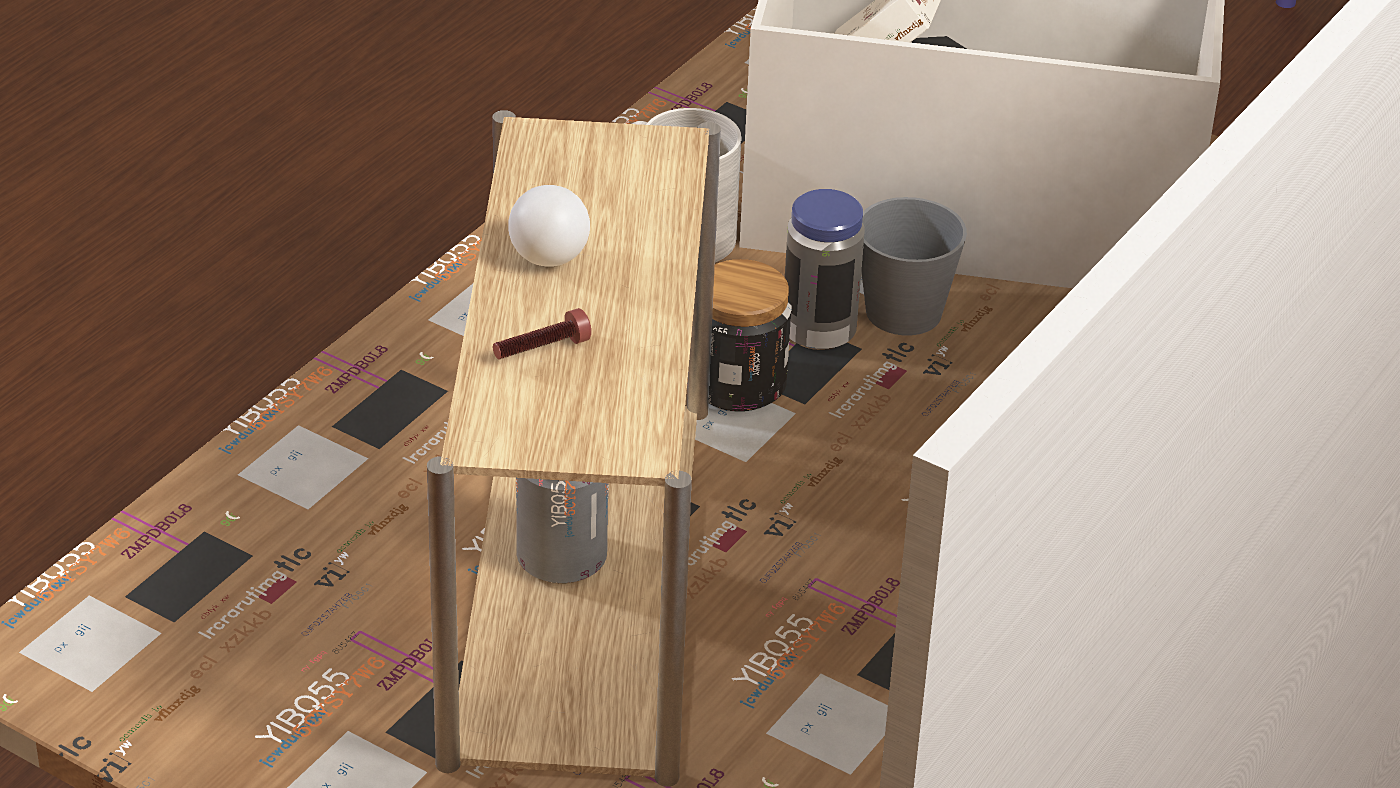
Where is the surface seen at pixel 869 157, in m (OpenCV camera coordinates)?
(0.141, -0.197, 2.535)

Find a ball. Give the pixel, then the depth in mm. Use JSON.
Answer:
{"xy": [549, 225], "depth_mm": 2085}

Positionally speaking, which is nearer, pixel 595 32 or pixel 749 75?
pixel 749 75

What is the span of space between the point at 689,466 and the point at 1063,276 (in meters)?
0.407

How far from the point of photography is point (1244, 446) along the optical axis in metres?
1.924

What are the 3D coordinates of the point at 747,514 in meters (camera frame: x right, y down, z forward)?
(0.037, 0.093, 2.343)

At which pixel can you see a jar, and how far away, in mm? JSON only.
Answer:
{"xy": [748, 335], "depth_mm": 2385}

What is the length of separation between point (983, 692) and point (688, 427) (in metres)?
0.789

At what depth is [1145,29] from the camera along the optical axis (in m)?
2.708

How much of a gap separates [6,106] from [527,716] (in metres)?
2.078

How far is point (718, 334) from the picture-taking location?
238.9cm

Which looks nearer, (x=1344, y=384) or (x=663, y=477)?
(x=663, y=477)

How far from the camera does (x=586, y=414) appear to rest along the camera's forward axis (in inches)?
78.71

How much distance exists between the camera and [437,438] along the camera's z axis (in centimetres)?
240.2

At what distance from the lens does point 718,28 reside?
13.744 feet

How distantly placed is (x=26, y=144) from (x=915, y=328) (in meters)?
1.764

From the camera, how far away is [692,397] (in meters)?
2.417

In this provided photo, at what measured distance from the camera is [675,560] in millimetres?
1984
